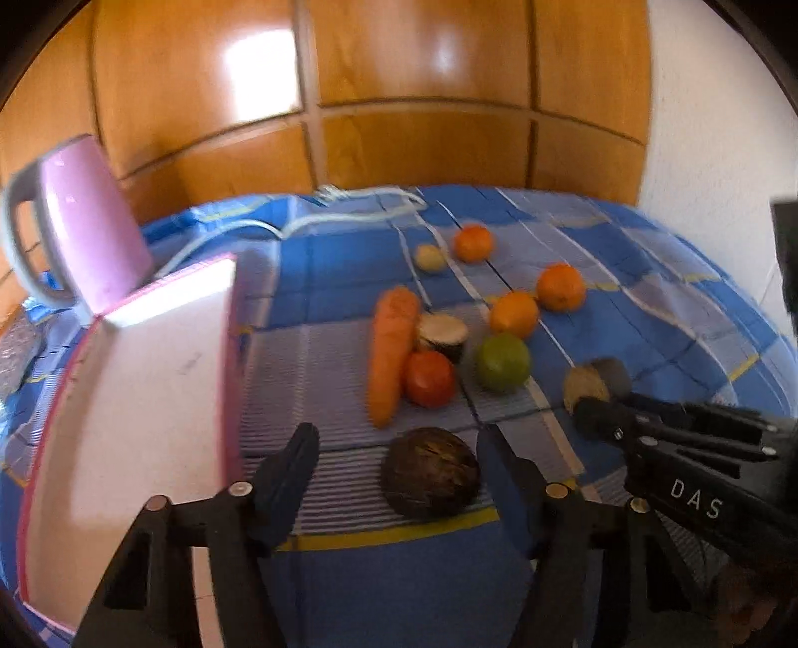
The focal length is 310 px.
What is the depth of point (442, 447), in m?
0.120
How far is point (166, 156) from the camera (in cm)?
32.0
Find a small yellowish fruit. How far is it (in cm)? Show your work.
Pixel: (429, 257)
Opposite edges: (414, 258), (446, 258)
Size in the image = 446 − 414 = 32 px
Real size ≈ 2.9 cm
Depth = focal length × real size / size in the image = 310 × 2.9 / 32 = 28.1 cm
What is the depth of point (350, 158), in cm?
41.7
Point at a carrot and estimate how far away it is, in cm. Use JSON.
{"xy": [392, 354], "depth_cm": 16.4}
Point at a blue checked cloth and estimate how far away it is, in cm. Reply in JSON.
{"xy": [319, 279], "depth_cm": 26.8}
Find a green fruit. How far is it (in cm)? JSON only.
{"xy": [500, 362], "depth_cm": 15.6}
